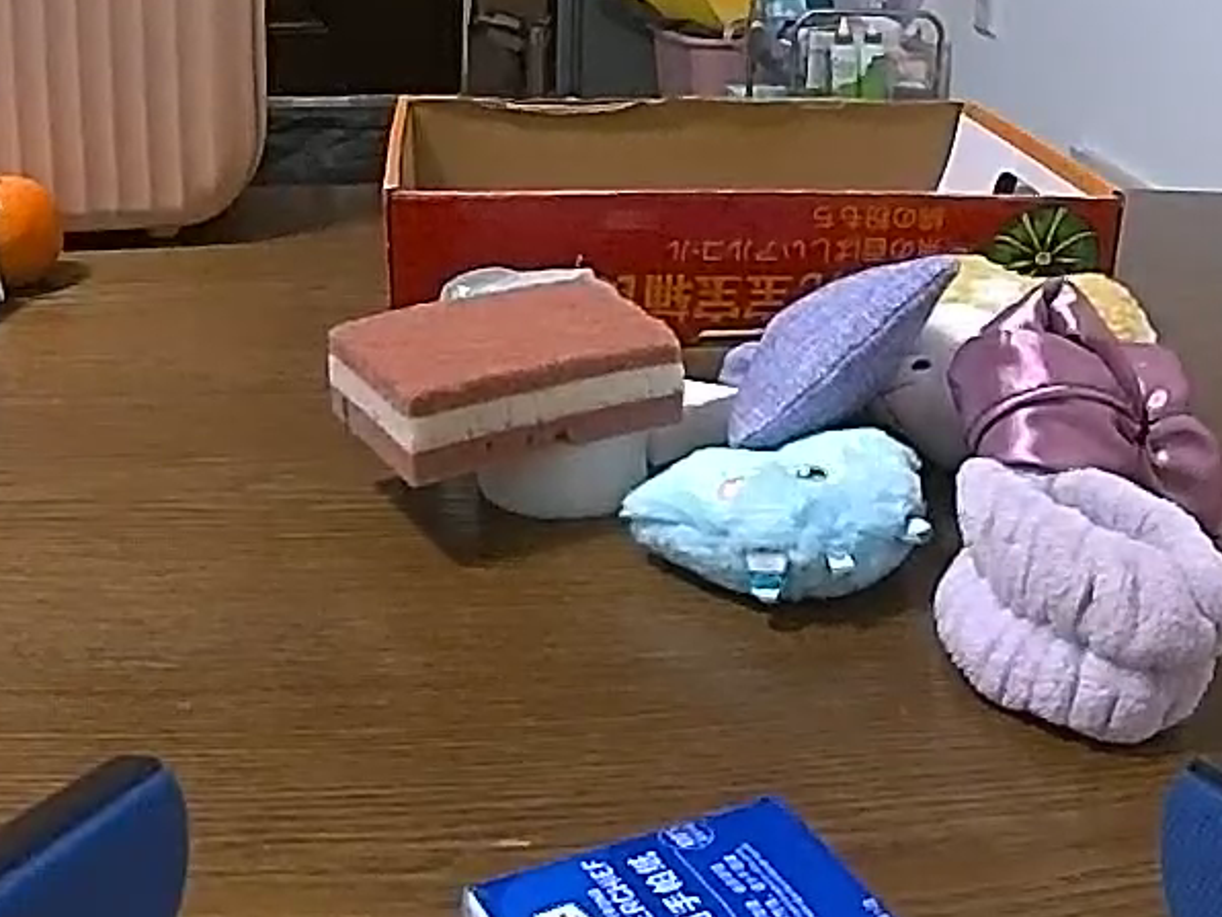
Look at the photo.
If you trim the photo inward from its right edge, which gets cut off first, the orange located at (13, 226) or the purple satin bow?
The purple satin bow

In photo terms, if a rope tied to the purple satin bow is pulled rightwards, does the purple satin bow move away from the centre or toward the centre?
Away from the centre

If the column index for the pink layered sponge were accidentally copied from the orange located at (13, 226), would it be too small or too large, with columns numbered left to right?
Too small

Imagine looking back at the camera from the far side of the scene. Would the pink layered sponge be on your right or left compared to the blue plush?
Right

